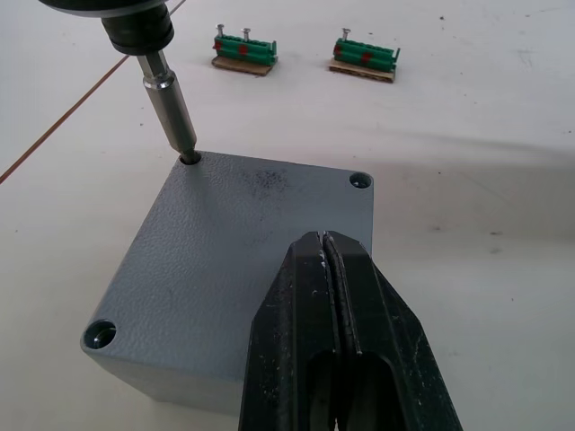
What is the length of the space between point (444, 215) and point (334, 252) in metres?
0.127

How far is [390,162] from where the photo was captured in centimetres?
21.1

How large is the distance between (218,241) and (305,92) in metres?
0.175

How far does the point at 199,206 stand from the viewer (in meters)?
0.116

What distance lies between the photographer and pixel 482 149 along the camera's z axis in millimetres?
222

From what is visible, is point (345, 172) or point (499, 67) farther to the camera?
point (499, 67)

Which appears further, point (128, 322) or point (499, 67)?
point (499, 67)

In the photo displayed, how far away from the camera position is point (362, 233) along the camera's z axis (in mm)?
108

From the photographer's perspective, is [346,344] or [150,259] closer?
[346,344]

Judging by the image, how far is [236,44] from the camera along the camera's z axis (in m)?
0.258

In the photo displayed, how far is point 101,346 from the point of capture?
8.9 centimetres

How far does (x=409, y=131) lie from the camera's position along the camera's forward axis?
0.230m

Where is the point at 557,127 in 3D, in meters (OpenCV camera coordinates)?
(0.183, -0.058, 0.237)

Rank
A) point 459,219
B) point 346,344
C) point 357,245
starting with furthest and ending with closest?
point 459,219, point 357,245, point 346,344

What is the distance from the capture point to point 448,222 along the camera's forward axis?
18.6cm

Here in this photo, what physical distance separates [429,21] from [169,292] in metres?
0.346

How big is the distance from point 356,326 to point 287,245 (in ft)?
0.165

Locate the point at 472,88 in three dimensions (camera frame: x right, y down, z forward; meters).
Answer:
(0.138, -0.094, 0.263)

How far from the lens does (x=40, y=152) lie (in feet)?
0.687

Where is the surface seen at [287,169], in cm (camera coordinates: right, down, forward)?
(0.0, -1.6, 12.8)

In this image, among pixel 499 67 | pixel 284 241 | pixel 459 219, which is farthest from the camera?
pixel 499 67

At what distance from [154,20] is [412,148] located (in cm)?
17.6

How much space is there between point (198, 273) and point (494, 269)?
142 millimetres
